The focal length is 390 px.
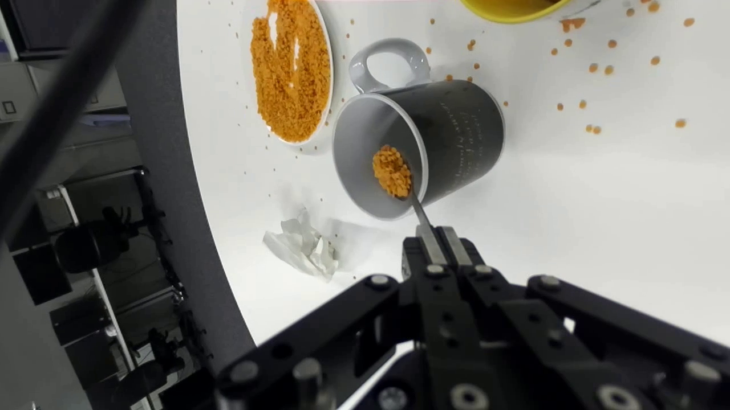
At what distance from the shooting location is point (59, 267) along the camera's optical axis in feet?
12.602

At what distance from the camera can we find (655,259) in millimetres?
248

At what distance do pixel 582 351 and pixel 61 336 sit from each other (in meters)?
5.045

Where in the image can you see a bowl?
(329,74)

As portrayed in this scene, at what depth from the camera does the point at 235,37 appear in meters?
0.540

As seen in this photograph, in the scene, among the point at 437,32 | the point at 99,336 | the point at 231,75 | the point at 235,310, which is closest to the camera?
the point at 437,32

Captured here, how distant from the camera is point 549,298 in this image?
11.3 centimetres

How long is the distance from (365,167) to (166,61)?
9.789 ft

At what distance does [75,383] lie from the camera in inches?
164.77

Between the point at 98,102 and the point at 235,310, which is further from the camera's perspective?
the point at 98,102

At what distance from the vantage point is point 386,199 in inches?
11.50

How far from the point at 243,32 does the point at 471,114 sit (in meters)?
0.357

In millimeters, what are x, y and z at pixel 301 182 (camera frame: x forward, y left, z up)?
(528, 78, 30)

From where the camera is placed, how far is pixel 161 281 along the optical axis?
461.6 cm

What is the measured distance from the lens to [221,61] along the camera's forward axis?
59.2 cm

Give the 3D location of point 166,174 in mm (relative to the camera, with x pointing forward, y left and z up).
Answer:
(3578, 1767, 274)

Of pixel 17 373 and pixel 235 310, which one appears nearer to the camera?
pixel 235 310
